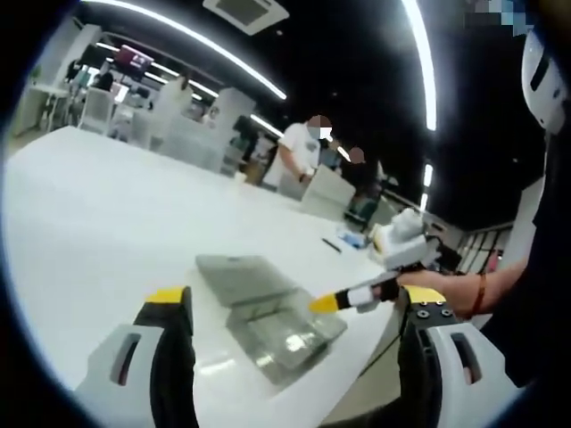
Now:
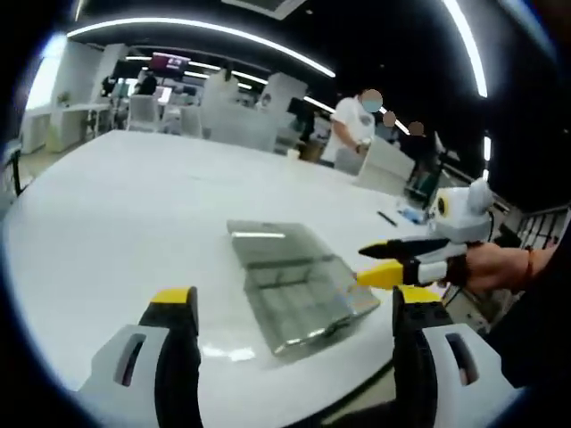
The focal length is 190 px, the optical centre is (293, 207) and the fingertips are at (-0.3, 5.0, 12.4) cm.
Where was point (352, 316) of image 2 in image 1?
[325, 339]
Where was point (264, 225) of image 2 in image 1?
[230, 259]
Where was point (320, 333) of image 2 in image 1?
[303, 357]
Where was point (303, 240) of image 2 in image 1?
[270, 275]
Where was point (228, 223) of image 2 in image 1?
[198, 258]
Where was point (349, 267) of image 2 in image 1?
[313, 297]
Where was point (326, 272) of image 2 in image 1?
[294, 303]
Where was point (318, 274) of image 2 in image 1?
[286, 305]
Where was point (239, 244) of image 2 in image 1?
[213, 280]
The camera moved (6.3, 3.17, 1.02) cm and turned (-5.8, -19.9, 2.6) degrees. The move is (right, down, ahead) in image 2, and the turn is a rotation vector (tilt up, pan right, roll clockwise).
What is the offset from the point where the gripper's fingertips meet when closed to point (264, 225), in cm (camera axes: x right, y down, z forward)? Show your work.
Match in image 1: (230, 259)
Lens distortion: too large to triangulate
Estimated depth ≈ 35.8 cm
Right of the camera = (x − centre x) × depth / focal length = (264 − 293) × 35.8 / 190 = -5.5 cm
Down from the camera = (y − centre y) × depth / focal length = (225 − 207) × 35.8 / 190 = 3.4 cm
Offset = (right, down, depth) − fingertips = (-5.5, 3.4, 35.8) − (-0.3, 5.0, 12.4) = (-5.2, -1.6, 23.4) cm
Would the fingertips close on that exact spot? no
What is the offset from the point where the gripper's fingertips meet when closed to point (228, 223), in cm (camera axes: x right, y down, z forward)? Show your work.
Match in image 1: (198, 258)
Lens distortion: too large to triangulate
Estimated depth ≈ 31.6 cm
Right of the camera ≈ -11.2 cm
Down from the camera ≈ 2.8 cm
Offset = (right, down, depth) − fingertips = (-11.2, 2.8, 31.6) − (-0.3, 5.0, 12.4) = (-10.9, -2.2, 19.2) cm
Would the fingertips close on that exact spot? no
